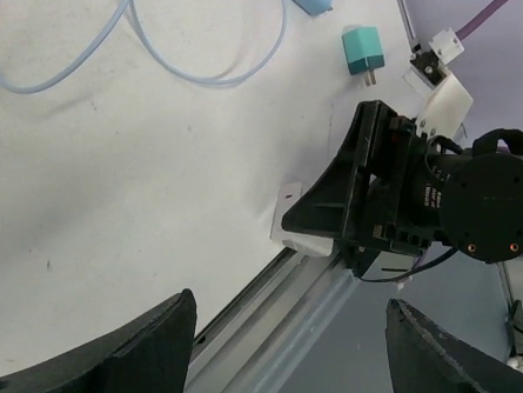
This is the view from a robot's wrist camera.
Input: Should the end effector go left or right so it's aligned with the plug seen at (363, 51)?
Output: right
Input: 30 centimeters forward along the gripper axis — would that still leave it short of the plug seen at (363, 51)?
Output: yes
